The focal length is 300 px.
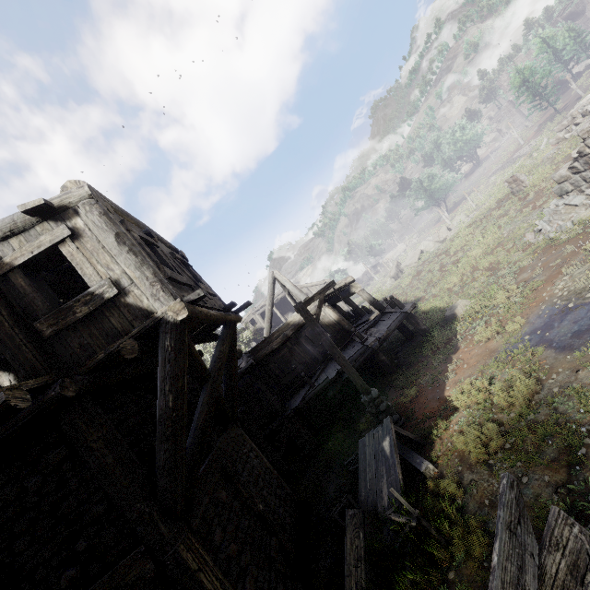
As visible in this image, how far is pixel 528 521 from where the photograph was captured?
2.64 meters

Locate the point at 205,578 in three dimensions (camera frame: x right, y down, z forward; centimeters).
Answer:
(-130, 411, 428)

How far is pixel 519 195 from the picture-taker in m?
18.8

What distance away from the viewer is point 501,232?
659 inches

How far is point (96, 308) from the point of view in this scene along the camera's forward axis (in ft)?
15.9

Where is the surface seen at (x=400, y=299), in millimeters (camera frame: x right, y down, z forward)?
(8263, 325, 23094)

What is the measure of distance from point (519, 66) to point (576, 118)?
32697 millimetres

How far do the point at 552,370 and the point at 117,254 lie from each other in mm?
8538

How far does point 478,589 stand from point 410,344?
11.5 meters

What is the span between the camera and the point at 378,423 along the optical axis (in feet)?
29.2

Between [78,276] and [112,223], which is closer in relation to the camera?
[112,223]

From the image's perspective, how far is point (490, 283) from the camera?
13.0 m

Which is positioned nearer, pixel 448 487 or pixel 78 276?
pixel 448 487

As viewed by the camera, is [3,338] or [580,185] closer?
[3,338]

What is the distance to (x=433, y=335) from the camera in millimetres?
11531

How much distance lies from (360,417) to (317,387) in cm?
208

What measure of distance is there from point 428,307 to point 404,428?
1011cm

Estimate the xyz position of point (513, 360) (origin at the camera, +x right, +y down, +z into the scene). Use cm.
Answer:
(534, 162, 723)

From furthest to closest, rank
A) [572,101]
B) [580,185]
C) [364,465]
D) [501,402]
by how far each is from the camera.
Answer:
[572,101]
[580,185]
[364,465]
[501,402]

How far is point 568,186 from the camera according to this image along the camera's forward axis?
11.7m

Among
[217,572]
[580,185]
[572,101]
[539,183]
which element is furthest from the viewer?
[572,101]

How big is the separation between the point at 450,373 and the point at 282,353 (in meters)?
8.27

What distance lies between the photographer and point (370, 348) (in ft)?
41.9
